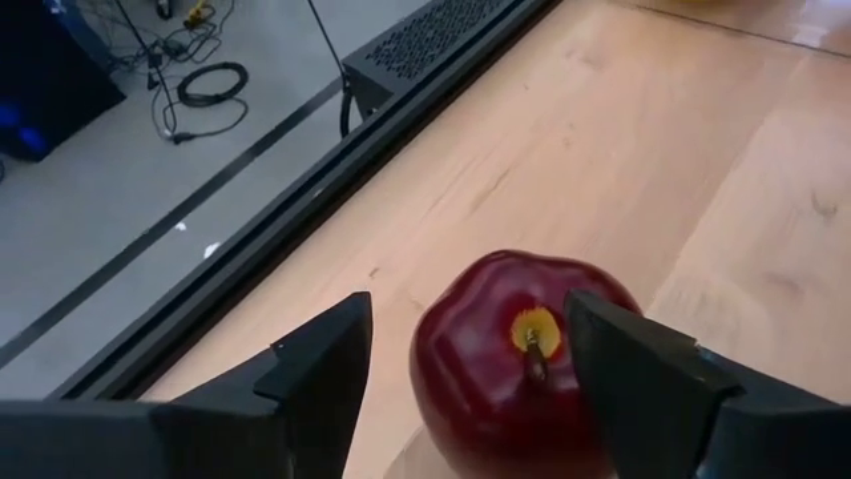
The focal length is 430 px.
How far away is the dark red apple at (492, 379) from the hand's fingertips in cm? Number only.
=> 1.6
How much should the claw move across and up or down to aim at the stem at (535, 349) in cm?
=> right 1.6, down 0.4
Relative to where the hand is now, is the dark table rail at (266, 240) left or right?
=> left
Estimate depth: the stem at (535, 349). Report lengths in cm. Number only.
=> 10.5
